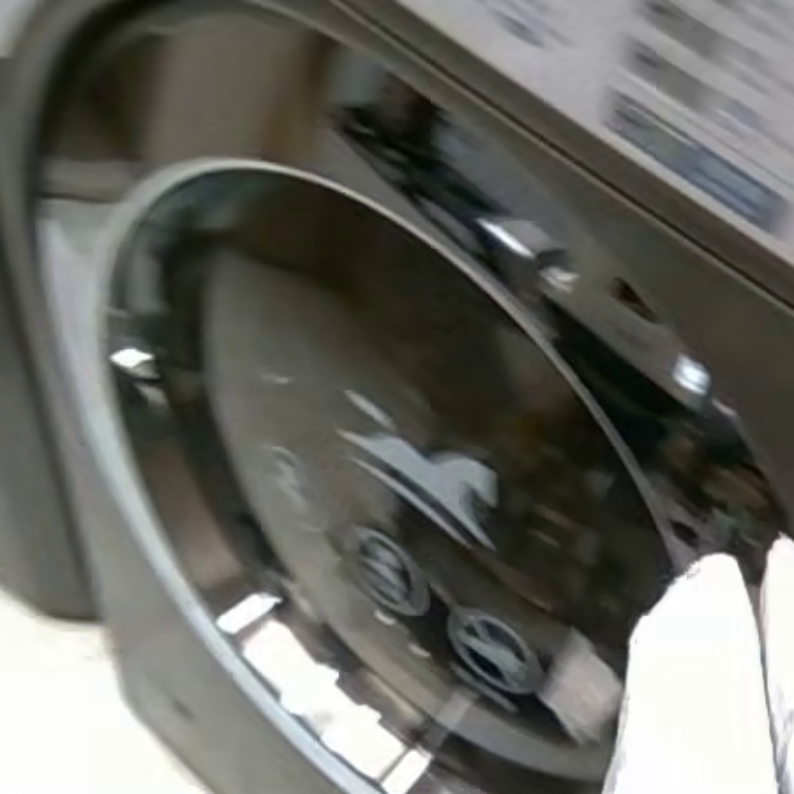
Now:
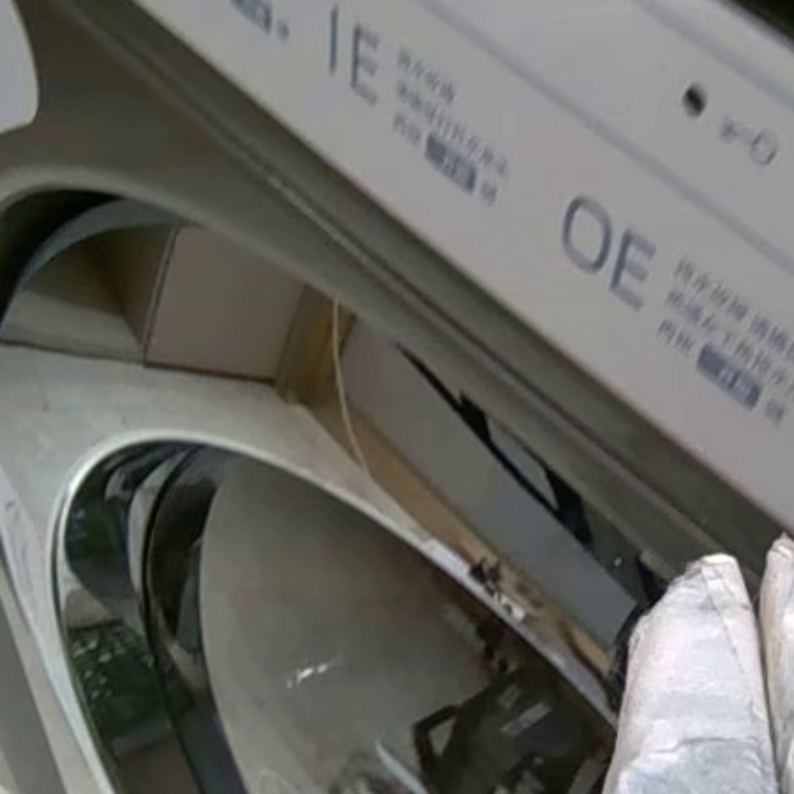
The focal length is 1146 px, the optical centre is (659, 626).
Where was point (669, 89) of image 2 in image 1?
out of view
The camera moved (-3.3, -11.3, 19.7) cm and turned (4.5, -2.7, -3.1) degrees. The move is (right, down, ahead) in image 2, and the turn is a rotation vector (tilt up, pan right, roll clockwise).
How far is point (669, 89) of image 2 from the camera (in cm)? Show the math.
In image 1: out of view, so can't triangulate
Depth: about 13.5 cm
